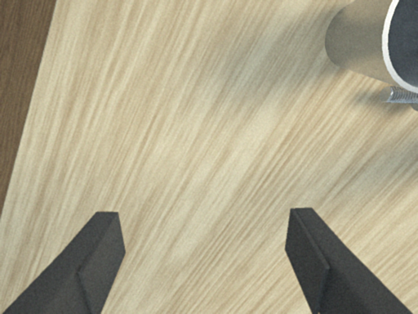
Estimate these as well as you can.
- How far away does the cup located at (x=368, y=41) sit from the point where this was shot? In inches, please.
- 6.0 inches
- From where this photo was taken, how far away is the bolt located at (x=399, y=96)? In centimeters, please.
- 22.5 centimeters
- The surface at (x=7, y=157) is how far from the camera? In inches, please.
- 39.6 inches
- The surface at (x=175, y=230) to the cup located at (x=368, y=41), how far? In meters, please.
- 0.276 meters
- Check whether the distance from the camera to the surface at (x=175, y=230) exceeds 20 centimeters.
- Yes
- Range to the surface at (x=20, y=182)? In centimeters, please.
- 27.6 centimeters
